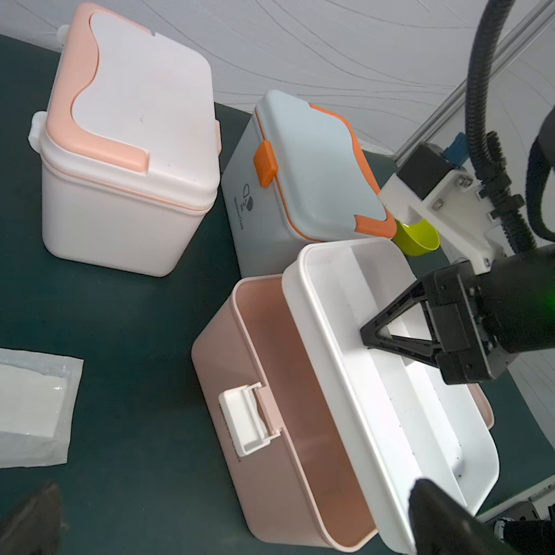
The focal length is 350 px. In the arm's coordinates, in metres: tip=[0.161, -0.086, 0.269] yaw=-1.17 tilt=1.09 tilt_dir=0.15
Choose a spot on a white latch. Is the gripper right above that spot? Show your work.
White latch: at (238, 404)
Going straight down, the gripper lands at: (98, 533)
Error right in the picture: about 0.072 m
Error up in the picture: about 0.078 m
Picture right, in the arm's axes = (cos(yaw), sin(yaw)) = (cos(-1.17), sin(-1.17)) = (0.390, -0.921)
Picture up, in the arm's axes = (-sin(yaw), cos(yaw)) = (0.921, 0.390)
Move = error right * picture right + error up * picture up = 0.072 * (0.390, -0.921) + 0.078 * (0.921, 0.390) = (0.100, -0.036) m
Target = tip + move = (0.161, -0.086) + (0.100, -0.036) = (0.261, -0.122) m
Distance to move = sqrt(0.100^2 + (-0.036)^2) = 0.106 m
Lined up (within 0.02 m)? 0.106 >= 0.02, so no
